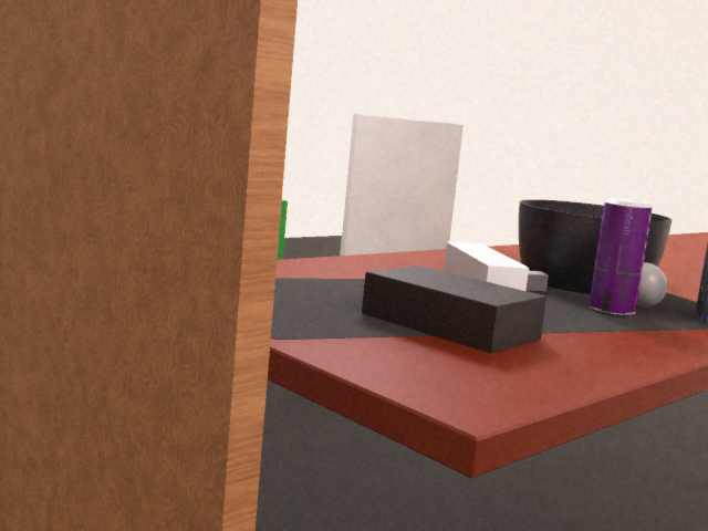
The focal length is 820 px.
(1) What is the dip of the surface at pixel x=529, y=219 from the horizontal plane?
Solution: 86 degrees
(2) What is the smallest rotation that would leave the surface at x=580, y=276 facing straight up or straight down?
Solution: 75 degrees
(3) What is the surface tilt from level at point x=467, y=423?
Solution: 0 degrees
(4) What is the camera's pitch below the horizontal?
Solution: 10 degrees
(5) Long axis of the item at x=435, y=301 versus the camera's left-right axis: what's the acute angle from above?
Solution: 42 degrees
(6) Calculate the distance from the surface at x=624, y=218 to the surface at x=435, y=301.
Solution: 11.3 inches
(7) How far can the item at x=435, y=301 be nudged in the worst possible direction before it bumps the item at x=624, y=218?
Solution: 6.9 inches
